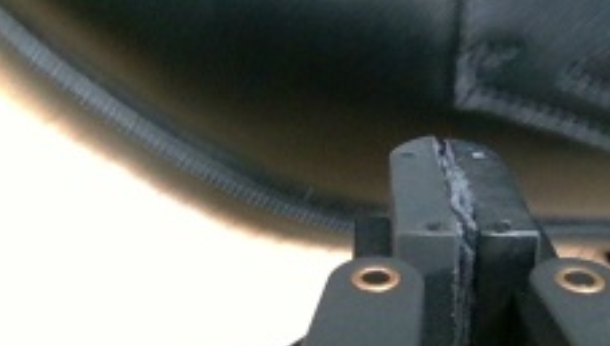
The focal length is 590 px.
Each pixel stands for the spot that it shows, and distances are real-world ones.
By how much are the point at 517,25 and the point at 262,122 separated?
69mm

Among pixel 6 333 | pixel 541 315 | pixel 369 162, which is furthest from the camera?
pixel 369 162

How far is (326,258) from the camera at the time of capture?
15.7 cm

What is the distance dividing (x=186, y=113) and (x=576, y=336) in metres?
0.123

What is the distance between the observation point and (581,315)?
0.061 meters

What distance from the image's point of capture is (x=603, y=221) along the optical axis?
16.6 cm

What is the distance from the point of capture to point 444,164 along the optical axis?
0.318 ft

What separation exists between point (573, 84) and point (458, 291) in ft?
0.281

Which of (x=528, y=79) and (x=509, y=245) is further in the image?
(x=528, y=79)

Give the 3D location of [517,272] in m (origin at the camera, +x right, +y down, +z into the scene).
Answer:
(0.029, 0.014, 0.076)

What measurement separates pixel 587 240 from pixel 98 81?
146 millimetres

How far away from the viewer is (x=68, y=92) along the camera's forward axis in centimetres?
16.0

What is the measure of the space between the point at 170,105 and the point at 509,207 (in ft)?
0.342

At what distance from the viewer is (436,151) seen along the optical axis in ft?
0.334

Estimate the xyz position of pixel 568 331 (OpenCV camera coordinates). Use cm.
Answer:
(2.8, 1.7, 5.9)

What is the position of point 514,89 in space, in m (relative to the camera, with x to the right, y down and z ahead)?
(0.053, -0.021, 0.142)

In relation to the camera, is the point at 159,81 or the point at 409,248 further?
the point at 159,81

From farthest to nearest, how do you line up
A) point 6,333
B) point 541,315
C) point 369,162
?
point 369,162, point 6,333, point 541,315

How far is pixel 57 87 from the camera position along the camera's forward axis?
0.160m

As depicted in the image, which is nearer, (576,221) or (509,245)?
(509,245)

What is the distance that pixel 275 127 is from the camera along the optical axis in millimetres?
158

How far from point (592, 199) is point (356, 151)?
7.1cm

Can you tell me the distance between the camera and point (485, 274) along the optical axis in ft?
0.252
